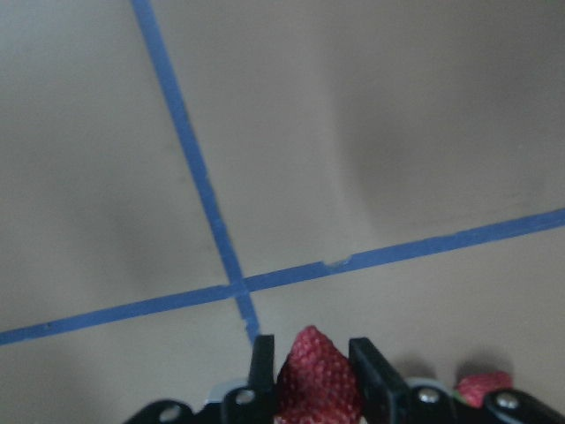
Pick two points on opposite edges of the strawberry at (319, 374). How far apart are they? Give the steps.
True size ≈ 2.5 cm
Endpoints: (279, 374), (354, 374)
Apparent size = 354 - 279 = 75 px
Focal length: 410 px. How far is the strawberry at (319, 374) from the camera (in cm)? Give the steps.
Distance = focal length × true size / apparent size = 410 × 2.5 / 75 = 13.7 cm
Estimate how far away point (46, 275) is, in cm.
26.5
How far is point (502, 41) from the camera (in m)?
0.20
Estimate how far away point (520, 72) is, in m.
0.20
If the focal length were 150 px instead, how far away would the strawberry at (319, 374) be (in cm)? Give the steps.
Distance = focal length × true size / apparent size = 150 × 2.5 / 75 = 5.0 cm
